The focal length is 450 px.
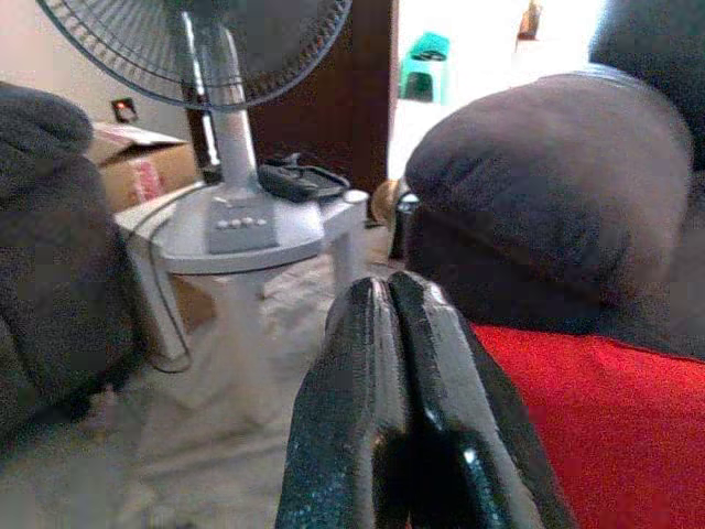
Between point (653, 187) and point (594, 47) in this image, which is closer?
point (653, 187)

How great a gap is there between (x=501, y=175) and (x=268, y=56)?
0.306 m

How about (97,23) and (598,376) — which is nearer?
(598,376)

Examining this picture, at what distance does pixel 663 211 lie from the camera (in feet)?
1.390

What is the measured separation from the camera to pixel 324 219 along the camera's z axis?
0.732 m

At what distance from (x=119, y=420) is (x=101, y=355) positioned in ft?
0.408

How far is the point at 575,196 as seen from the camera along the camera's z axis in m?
0.374

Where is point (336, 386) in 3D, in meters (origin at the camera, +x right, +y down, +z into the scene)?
(-0.003, 0.017, 0.063)

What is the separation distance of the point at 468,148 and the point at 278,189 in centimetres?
34.8

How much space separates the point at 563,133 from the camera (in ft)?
1.345

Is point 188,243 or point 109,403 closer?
point 188,243

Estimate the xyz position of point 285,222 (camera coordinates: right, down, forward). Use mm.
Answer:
(-102, -62, 640)

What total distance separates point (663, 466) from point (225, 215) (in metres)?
0.559

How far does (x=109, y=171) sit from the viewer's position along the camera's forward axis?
793 millimetres

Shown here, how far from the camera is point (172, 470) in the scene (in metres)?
0.732

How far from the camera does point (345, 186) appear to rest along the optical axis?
2.588 ft

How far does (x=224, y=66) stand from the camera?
508 millimetres
